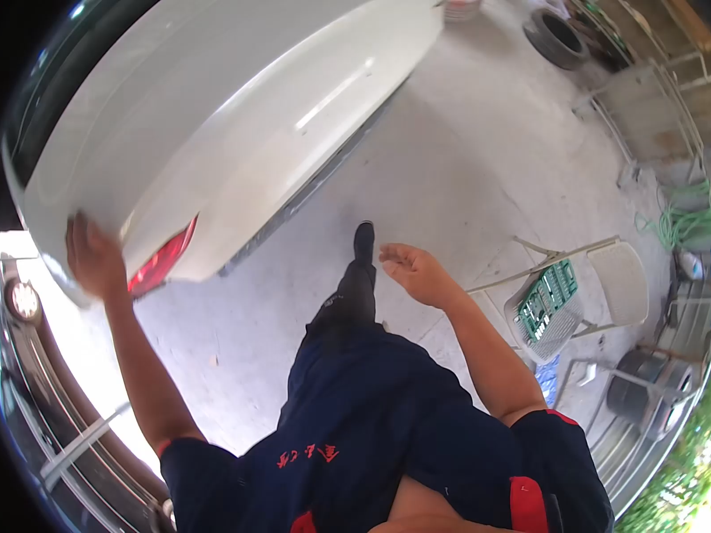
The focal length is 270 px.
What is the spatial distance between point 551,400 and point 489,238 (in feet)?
4.572

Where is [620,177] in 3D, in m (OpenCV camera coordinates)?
(2.372, -0.874, 1.483)

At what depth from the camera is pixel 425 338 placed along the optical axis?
1415 mm

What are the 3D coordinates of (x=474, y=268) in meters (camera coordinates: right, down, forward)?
(0.682, 0.010, 1.459)

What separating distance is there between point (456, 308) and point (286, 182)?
0.481 metres

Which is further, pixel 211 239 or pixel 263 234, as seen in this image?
pixel 263 234

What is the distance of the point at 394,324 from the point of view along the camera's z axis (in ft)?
4.488

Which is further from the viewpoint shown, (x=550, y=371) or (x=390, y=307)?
(x=550, y=371)

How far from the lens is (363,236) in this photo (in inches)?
50.73

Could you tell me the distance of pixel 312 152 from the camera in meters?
0.620

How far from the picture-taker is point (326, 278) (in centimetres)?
143.8

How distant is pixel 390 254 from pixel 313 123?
0.350 metres

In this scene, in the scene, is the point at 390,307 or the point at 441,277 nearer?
the point at 441,277

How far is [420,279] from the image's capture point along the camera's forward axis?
411mm

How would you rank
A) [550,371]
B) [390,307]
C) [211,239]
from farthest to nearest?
[550,371] → [390,307] → [211,239]

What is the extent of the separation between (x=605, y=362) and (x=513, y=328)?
1.649 metres

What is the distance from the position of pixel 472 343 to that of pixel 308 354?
0.311 m

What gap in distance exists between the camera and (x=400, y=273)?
430 mm

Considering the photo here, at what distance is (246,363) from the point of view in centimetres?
140.0

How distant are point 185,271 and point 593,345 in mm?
2547

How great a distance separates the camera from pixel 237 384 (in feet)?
4.616

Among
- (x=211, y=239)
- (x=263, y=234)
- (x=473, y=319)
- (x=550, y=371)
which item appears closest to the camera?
(x=473, y=319)

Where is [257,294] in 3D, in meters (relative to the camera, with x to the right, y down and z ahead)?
(-0.519, 0.142, 1.369)
